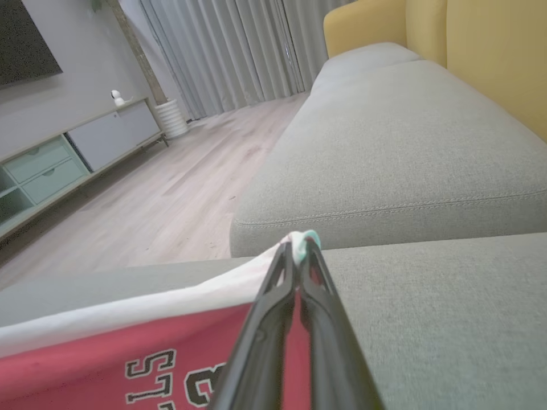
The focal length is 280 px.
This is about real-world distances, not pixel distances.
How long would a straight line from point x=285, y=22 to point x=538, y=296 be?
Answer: 3576 millimetres
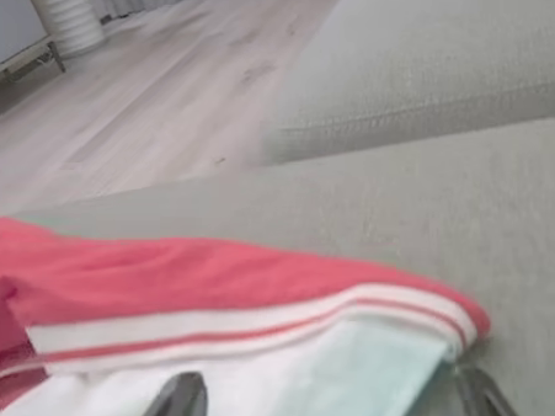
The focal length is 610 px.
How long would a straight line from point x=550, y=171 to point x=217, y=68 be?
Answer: 2100 millimetres
